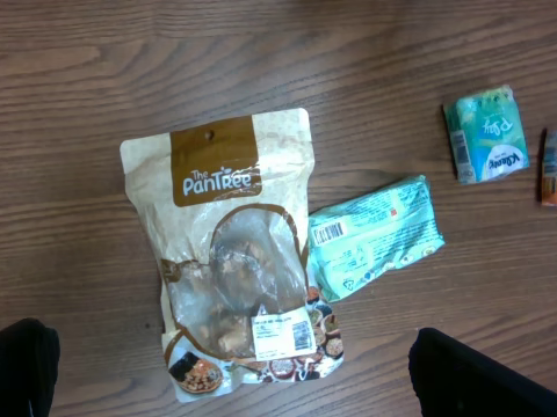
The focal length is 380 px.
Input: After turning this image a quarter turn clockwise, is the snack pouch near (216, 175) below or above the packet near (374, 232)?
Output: above
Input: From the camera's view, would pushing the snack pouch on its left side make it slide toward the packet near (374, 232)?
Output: yes
